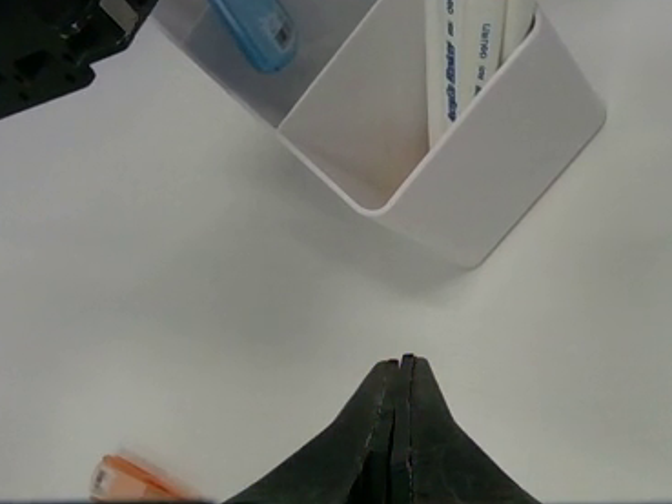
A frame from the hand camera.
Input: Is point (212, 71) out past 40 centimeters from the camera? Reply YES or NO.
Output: NO
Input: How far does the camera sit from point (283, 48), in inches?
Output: It's about 11.5 inches away.
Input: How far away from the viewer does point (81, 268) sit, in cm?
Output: Roughly 50.6 centimeters.
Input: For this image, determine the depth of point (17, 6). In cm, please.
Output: Its depth is about 16.3 centimeters.
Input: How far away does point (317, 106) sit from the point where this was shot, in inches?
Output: 10.5 inches or so.
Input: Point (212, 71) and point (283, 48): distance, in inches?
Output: approx 1.2 inches
